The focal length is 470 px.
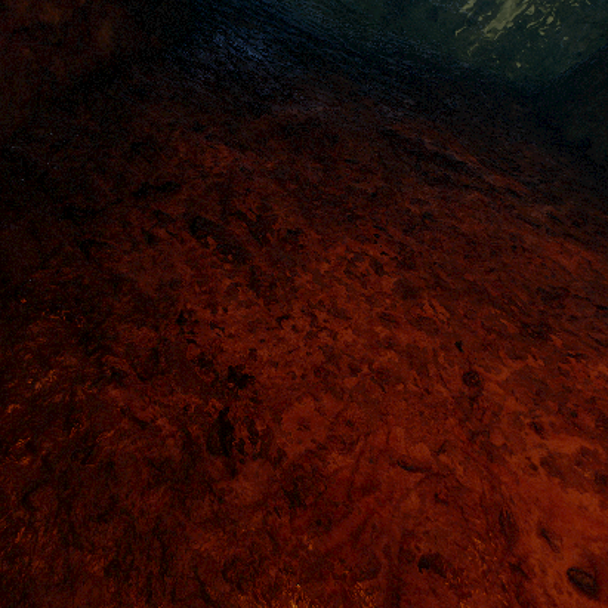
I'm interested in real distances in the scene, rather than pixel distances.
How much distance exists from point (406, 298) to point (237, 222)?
792 millimetres

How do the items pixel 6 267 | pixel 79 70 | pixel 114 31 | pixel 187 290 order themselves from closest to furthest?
pixel 6 267
pixel 187 290
pixel 79 70
pixel 114 31

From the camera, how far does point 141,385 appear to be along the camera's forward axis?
1.39 metres

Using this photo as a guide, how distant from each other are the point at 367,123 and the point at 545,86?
2.42 metres

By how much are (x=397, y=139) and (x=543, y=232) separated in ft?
3.30

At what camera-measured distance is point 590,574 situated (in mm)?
1585

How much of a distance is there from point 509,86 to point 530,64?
1.66m

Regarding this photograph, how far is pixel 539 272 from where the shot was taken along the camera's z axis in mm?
2582

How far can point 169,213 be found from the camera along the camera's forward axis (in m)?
1.85

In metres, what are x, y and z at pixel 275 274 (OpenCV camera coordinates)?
(-0.12, -0.13, 1.93)

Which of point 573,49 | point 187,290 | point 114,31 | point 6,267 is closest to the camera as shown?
point 6,267

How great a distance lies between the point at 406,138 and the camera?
3098 mm

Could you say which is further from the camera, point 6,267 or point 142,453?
point 6,267

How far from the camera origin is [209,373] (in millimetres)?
1521

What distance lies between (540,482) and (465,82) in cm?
352

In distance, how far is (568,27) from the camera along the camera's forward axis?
5.63 metres

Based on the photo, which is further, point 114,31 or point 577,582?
point 114,31

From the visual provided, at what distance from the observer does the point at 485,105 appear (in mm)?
3923

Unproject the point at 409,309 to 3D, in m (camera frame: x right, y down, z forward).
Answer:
(0.42, 0.01, 2.06)

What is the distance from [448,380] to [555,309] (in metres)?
0.90

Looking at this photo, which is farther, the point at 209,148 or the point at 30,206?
the point at 209,148

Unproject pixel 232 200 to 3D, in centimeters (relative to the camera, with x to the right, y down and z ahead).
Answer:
(-33, -47, 207)

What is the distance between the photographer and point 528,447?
182 centimetres
